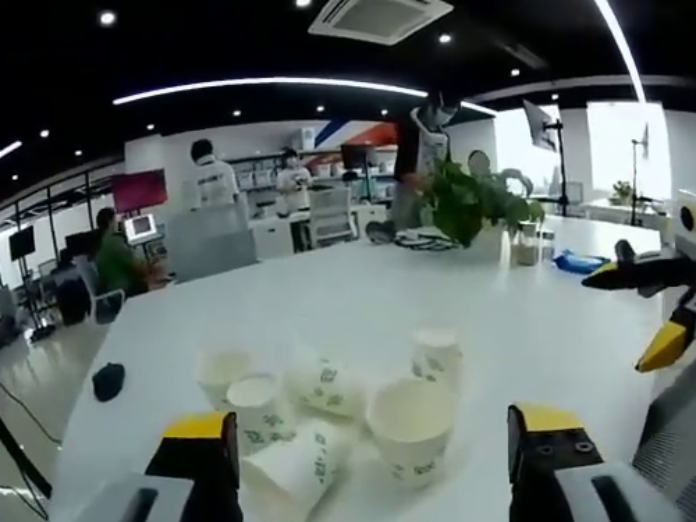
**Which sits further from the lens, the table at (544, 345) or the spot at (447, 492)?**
The table at (544, 345)

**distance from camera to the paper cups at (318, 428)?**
8.9 in

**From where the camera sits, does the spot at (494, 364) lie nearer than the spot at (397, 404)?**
No

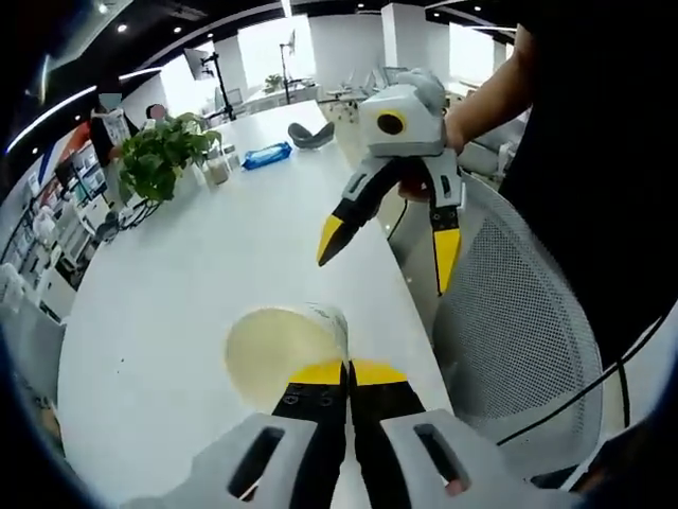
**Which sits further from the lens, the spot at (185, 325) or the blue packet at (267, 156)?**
The blue packet at (267, 156)

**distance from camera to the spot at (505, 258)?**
9.3 in

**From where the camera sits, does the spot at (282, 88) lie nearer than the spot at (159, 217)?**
No

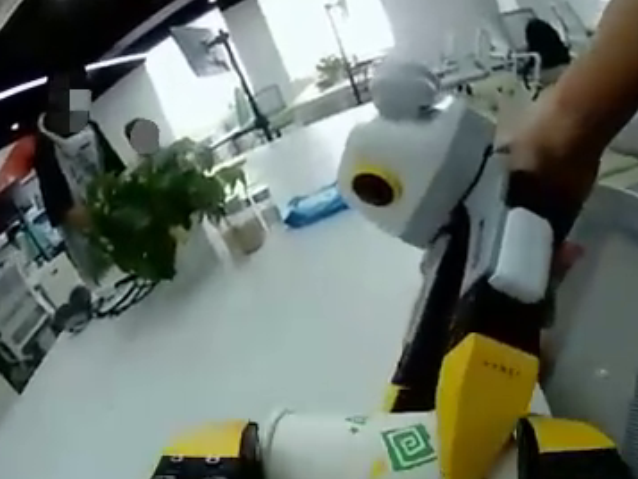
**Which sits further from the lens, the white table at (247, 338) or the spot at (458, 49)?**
The spot at (458, 49)

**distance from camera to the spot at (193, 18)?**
199.6 in

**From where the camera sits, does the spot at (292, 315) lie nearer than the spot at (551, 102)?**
No

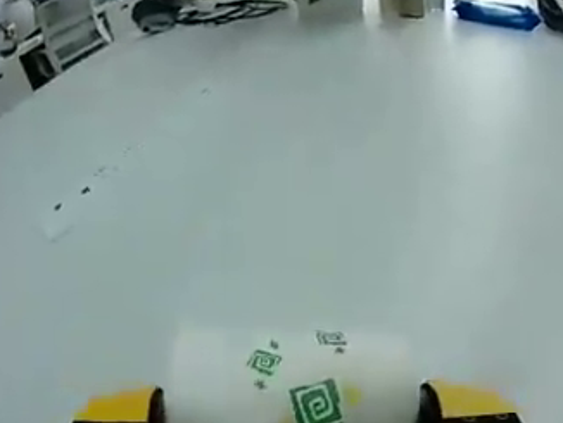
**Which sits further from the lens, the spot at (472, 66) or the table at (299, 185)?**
The spot at (472, 66)

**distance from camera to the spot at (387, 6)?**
24.9 in

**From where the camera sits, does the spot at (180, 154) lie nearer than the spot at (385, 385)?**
No

